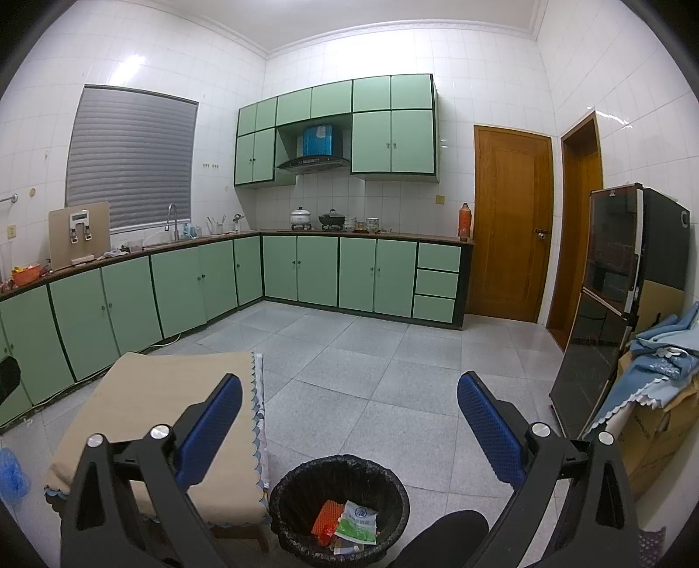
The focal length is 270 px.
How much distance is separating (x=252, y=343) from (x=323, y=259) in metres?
1.077

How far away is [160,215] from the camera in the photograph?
2037 millimetres

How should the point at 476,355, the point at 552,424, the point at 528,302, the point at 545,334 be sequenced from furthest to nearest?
the point at 528,302 → the point at 545,334 → the point at 476,355 → the point at 552,424

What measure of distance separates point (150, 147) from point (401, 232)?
2765mm

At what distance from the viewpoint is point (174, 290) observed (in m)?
1.847

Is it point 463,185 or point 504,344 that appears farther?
point 463,185

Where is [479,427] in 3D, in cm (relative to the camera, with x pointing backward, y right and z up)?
(-10.0, 5.8, -5.8)

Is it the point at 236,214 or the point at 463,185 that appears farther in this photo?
the point at 236,214

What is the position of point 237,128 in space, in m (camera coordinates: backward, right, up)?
(-2.694, -1.429, 2.150)

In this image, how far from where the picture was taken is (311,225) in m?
3.055

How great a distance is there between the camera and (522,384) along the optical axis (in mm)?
1446

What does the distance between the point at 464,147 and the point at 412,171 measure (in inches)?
31.17

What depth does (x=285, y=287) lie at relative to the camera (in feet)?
9.383

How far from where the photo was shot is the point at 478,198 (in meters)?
2.409

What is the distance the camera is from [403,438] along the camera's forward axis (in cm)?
111.8

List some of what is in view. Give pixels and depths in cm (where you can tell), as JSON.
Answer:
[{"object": "beige cloth", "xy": [148, 401], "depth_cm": 52.7}, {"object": "orange wrapper", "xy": [325, 517], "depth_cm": 60.2}, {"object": "bin", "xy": [288, 485], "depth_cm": 57.4}, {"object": "grey tiled floor", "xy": [385, 349], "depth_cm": 198.4}, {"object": "white-and-green packet", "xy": [357, 522], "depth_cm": 59.4}, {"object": "dark fridge", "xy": [612, 306]}]

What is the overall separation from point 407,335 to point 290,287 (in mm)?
1341

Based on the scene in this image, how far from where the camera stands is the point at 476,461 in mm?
927
